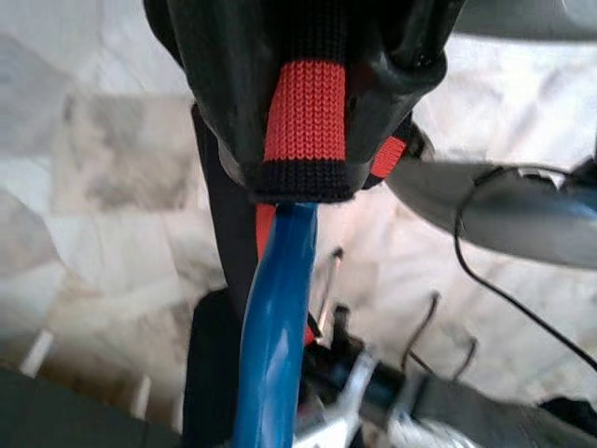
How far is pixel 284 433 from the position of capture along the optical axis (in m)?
0.082

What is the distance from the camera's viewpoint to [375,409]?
33.2 centimetres

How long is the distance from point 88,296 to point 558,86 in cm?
140.9

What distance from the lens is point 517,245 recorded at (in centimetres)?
34.5

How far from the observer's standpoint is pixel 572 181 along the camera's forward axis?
0.314 m

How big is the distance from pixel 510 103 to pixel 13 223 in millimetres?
1303

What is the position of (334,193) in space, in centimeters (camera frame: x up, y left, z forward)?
(0.6, -0.6, 6.1)

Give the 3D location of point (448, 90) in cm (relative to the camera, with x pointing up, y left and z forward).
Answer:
(34.5, -36.9, 92.6)

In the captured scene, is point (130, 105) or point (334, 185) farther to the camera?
point (130, 105)

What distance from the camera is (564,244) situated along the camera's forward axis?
0.314 meters

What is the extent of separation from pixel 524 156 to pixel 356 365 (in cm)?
97.6

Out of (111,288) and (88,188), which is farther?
(111,288)

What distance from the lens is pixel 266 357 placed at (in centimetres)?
7.5

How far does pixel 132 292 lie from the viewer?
1130 mm

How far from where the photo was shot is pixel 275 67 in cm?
6.0

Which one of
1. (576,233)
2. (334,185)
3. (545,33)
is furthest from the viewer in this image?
(576,233)

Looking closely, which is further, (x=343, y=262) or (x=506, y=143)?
(x=343, y=262)

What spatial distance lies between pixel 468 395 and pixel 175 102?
2.632ft

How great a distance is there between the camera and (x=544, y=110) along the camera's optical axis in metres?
0.977

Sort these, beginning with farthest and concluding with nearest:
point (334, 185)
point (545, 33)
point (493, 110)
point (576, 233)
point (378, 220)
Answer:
point (378, 220) → point (493, 110) → point (576, 233) → point (545, 33) → point (334, 185)

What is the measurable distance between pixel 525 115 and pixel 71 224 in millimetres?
1218

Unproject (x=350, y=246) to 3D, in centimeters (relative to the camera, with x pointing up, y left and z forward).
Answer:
(-5.5, -16.2, 118.9)

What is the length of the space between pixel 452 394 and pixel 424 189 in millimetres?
212
